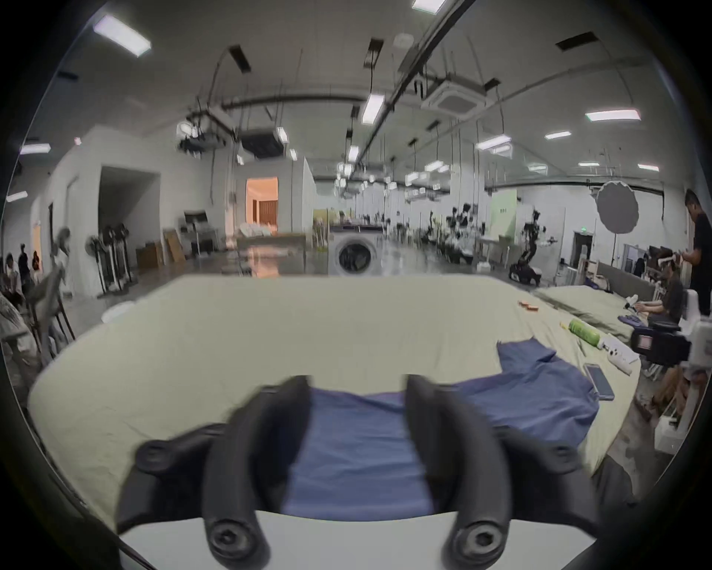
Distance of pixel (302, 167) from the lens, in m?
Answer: About 6.135 m.
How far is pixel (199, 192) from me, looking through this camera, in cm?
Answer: About 484.4 cm.
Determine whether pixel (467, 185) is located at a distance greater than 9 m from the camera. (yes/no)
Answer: No.
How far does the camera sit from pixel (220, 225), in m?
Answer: About 5.513 m.
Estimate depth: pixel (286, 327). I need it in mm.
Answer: About 570 mm.
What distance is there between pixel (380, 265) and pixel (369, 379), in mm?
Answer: About 2016 mm.
